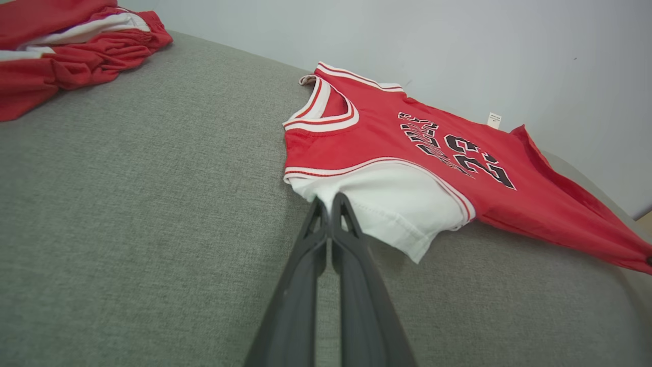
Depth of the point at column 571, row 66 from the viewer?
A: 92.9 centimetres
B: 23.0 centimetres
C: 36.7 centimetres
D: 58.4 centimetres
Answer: D
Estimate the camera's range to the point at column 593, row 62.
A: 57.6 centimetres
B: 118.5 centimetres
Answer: A
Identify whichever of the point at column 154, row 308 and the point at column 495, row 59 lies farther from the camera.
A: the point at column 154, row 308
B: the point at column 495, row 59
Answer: B
